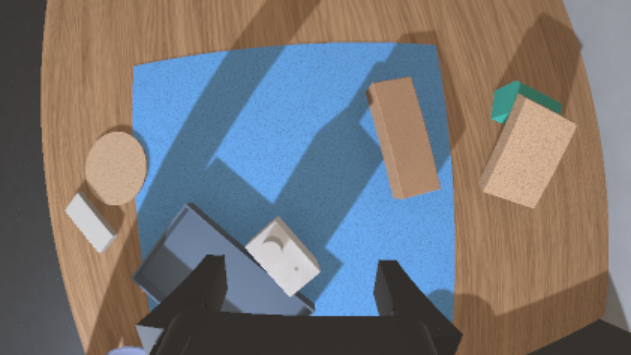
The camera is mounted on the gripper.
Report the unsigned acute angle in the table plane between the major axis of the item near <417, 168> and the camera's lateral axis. About 76 deg.
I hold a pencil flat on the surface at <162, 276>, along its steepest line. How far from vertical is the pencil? About 90 deg.
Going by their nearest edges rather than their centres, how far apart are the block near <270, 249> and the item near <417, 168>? About 127 millimeters.
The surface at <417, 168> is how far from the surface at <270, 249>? About 200 millimeters.
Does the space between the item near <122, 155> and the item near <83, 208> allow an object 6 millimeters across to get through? Yes.
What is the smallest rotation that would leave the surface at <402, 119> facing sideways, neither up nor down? About 90 deg.
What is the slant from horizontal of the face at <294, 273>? About 1 deg.
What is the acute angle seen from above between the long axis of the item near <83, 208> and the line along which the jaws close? About 43 deg.
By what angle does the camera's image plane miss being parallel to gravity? About 86 deg.
